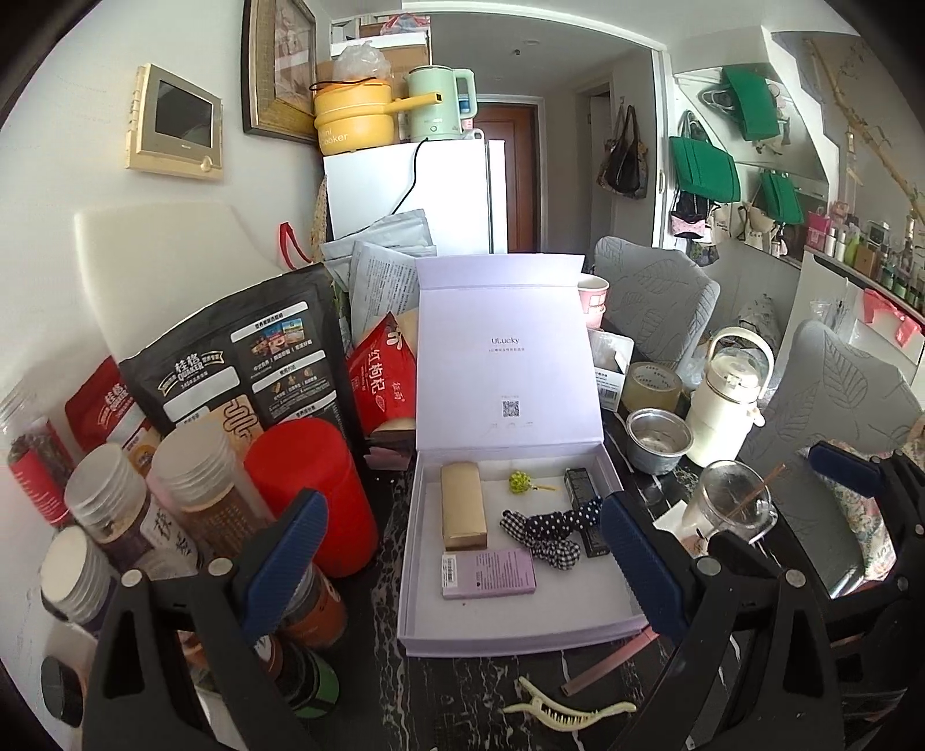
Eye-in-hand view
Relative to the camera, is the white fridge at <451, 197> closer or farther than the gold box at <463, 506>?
Farther.
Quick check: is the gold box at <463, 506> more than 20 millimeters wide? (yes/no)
Yes.
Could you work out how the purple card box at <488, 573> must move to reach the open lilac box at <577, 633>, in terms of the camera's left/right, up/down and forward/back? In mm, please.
69 millimeters to the right / 21 millimeters down / 82 millimeters back.
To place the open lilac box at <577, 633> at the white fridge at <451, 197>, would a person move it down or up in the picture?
Up.
